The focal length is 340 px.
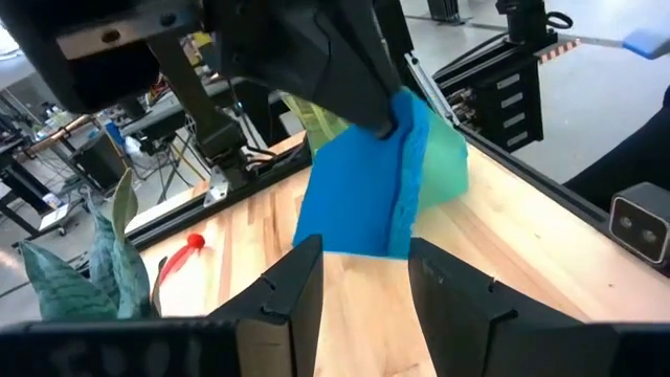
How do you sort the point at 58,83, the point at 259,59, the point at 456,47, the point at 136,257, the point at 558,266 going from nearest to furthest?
the point at 58,83
the point at 259,59
the point at 136,257
the point at 558,266
the point at 456,47

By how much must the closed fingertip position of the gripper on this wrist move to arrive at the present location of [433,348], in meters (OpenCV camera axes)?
(0.014, 0.020, -0.025)

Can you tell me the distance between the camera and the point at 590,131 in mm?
1653

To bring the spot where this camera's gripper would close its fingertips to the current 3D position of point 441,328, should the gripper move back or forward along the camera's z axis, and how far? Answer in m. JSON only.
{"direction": "back", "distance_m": 0.030}

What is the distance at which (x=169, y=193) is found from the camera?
3.25m

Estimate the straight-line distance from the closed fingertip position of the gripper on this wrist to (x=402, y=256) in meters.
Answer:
0.01

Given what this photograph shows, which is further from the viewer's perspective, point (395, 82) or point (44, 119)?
point (44, 119)

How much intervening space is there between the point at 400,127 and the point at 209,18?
0.08m

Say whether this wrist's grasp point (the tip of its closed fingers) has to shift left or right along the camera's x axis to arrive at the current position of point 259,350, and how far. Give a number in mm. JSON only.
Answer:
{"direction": "left", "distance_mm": 21}

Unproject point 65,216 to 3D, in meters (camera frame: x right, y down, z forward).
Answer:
(-2.938, 0.265, 3.617)

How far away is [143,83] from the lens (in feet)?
0.44

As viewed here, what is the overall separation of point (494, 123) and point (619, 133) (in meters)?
1.36

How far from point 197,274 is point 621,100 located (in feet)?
7.10

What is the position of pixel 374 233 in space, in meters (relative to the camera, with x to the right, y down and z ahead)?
(0.013, 0.015, 0.125)

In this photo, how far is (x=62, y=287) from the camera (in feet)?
0.74

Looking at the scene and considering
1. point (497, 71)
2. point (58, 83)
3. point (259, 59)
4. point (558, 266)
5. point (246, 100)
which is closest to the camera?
point (58, 83)

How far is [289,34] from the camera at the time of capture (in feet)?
0.42

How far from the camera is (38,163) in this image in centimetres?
391.7

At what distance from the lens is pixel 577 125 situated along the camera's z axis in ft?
5.66

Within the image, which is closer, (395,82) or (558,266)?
(395,82)

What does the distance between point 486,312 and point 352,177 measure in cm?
9.4

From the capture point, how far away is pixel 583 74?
80.15 inches

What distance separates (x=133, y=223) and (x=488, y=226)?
73.5 cm

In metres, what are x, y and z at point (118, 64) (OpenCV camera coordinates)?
(-0.083, -0.048, 0.127)

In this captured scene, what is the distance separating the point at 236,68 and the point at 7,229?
220.20 inches

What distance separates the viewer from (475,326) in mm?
65
